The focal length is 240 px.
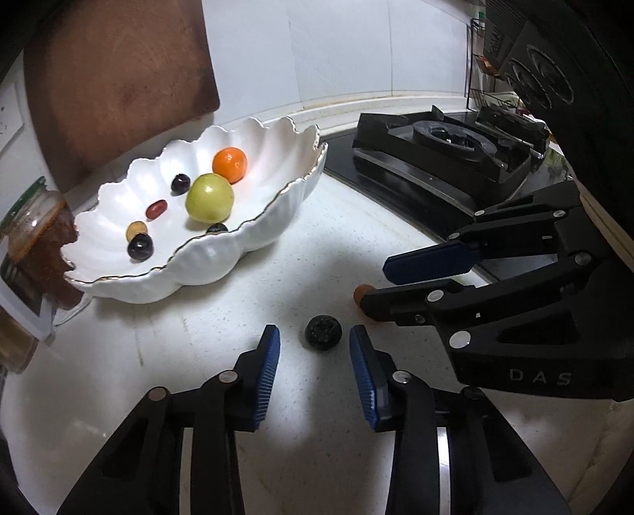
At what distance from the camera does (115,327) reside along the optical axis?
0.164 meters

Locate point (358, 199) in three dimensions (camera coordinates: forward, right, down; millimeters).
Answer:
(243, 45, -72)

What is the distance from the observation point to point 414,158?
22.6 centimetres

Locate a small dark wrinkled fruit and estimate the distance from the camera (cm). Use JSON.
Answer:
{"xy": [323, 332], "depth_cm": 13.9}

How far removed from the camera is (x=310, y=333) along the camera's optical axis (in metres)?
0.140

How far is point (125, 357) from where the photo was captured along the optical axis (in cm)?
14.4

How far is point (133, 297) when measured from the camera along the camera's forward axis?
0.124 meters

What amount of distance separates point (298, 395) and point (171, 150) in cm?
34.7

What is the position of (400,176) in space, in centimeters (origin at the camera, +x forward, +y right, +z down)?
(25.7, 10.1, -10.7)

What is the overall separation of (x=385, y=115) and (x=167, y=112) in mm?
287

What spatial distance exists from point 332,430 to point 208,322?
112mm

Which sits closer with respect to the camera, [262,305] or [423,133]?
[262,305]

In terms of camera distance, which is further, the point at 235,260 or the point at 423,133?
the point at 423,133

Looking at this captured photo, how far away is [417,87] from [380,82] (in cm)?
15.3

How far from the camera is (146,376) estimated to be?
13.5 cm

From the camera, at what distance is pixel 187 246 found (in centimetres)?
10.8

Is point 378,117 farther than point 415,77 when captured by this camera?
No

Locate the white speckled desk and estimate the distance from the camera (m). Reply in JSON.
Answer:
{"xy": [222, 329], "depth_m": 0.159}

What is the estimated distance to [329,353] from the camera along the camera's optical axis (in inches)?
5.59
